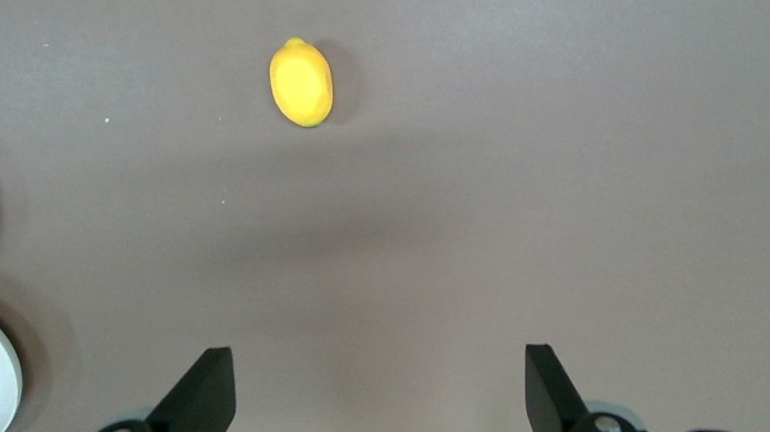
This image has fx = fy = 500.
**Question:** Estimate the camera's range to the lemon located at column 299, row 69. Give it in inches.
**Answer:** 19.3

**Question:** Measure how far the lemon located at column 299, row 69 sits above or below the gripper's centerline in the wrist view. Give it in inches. Count down as positive.
**Answer:** -4.9

**Question:** Determine whether the lemon located at column 299, row 69 is positioned to the right of the gripper in the frame. Answer yes or no.
**Answer:** no

